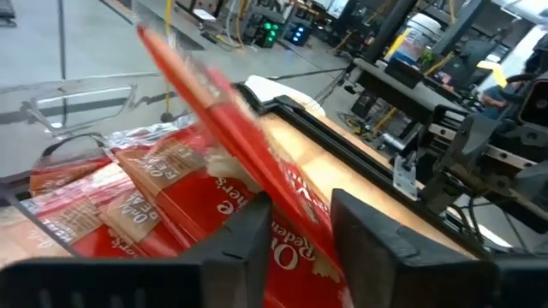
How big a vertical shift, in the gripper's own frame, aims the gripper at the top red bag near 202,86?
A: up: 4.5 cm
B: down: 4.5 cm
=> A
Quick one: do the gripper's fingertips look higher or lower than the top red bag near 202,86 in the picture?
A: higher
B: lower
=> B
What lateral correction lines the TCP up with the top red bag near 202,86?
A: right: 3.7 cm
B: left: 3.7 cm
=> B
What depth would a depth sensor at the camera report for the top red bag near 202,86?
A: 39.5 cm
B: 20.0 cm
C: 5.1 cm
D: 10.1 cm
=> D
